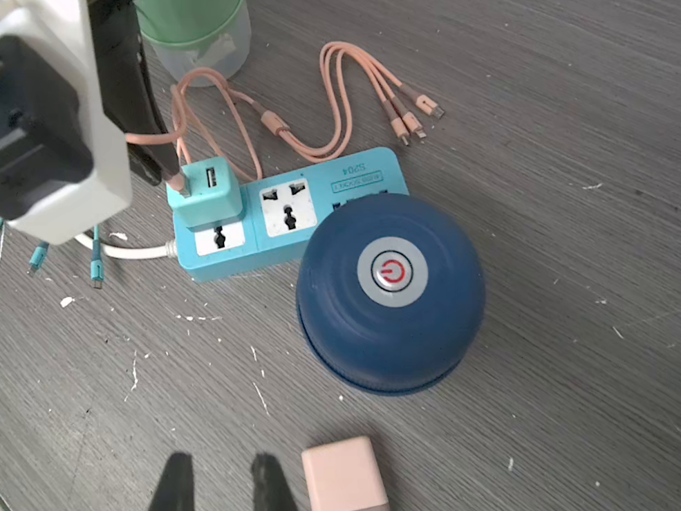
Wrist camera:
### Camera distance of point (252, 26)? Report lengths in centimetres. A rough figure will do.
39 centimetres

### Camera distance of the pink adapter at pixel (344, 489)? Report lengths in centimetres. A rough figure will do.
27 centimetres

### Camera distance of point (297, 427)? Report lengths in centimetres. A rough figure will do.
30 centimetres

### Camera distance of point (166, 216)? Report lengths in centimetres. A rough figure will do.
34 centimetres

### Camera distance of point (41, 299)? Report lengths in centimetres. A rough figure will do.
33 centimetres

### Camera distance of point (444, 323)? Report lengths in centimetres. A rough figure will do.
20 centimetres

